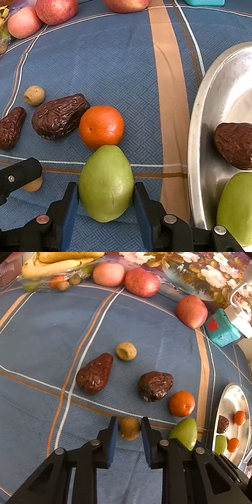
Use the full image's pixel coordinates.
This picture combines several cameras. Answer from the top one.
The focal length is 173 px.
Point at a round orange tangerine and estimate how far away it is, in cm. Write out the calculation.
Position in the image: (101, 127)
Opposite edges: (78, 131), (123, 121)
Apparent span = sqrt((123 - 78)**2 + (131 - 121)**2) = 46 px
Real span ~ 3.5 cm
Depth = focal length * real span / apparent span = 173 * 3.5 / 46 = 13.2 cm
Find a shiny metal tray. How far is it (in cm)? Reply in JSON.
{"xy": [197, 124], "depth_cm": 9.4}
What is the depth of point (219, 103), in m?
0.107
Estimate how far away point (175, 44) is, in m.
0.142
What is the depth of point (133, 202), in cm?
10.7
